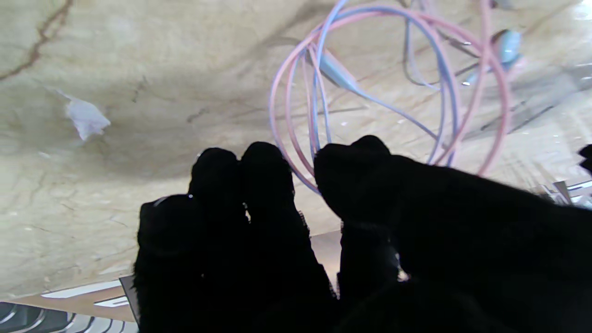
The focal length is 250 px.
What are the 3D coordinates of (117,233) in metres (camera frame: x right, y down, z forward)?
(-0.186, 0.070, 0.261)

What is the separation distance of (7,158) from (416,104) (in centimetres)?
25.4

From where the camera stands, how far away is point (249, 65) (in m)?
0.12

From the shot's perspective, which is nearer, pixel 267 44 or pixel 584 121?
pixel 267 44

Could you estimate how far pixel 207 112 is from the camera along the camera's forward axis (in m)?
0.14

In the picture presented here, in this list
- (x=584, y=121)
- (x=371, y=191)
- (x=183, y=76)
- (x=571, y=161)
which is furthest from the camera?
(x=571, y=161)

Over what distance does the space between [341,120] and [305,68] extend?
0.190ft

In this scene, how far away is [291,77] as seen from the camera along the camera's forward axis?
0.437 feet

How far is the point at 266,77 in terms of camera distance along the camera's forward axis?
130 millimetres

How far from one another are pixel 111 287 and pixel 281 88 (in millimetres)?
540

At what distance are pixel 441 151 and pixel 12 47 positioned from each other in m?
0.31

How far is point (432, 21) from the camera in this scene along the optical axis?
0.12 meters

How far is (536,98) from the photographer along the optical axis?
0.21m

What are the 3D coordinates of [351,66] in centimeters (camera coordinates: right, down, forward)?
(3.0, -5.4, 13.6)

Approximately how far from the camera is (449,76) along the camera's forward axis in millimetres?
163

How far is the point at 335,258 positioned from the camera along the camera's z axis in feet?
1.69

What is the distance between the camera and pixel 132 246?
1.004 ft

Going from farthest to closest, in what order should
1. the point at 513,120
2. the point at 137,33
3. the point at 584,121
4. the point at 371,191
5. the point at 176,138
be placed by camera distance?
1. the point at 584,121
2. the point at 513,120
3. the point at 176,138
4. the point at 137,33
5. the point at 371,191

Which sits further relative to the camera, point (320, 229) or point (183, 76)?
point (320, 229)

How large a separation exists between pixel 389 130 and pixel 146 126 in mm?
172

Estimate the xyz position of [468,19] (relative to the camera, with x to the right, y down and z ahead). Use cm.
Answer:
(8.8, -7.5, 12.7)

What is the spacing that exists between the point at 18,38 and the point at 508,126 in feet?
1.16

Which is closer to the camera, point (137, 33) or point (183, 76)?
point (137, 33)
